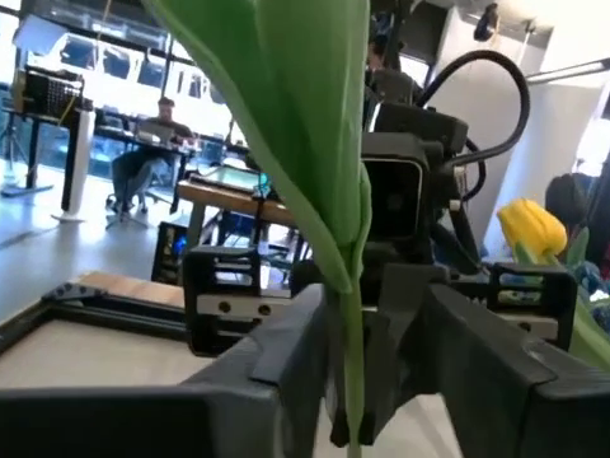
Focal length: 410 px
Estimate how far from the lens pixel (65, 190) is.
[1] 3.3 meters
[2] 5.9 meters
[1]
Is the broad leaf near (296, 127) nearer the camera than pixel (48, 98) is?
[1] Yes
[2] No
[1]
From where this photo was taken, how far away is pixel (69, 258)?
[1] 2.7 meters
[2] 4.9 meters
[1]
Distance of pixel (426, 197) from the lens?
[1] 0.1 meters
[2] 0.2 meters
[2]
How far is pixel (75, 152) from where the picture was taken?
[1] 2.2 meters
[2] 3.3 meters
[2]
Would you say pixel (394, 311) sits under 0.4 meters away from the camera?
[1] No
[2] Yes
[2]
